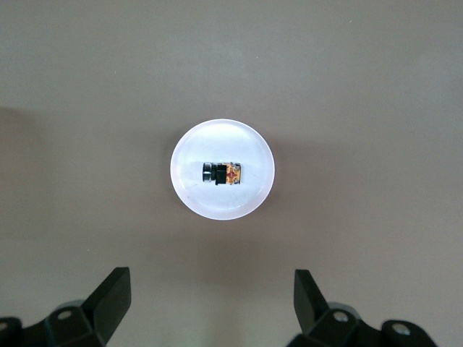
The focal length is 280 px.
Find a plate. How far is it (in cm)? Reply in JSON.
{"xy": [215, 140], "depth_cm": 49.5}
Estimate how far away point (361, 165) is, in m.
0.506
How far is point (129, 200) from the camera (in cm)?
52.8
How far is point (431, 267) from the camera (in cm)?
55.5
